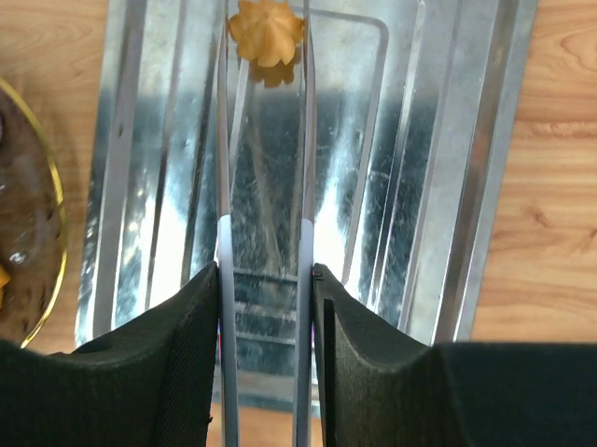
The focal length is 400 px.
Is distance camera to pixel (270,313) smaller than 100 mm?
No.

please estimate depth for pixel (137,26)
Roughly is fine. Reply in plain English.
About 249 mm.

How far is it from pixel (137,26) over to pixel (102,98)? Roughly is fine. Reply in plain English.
Just about 51 mm.

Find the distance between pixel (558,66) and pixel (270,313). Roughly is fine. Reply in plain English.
Approximately 247 mm.

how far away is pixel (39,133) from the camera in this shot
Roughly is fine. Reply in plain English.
That's 232 mm.

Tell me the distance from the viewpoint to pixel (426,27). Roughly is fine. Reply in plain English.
Looks like 255 mm.

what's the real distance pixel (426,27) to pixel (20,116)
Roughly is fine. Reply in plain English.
I get 260 mm.

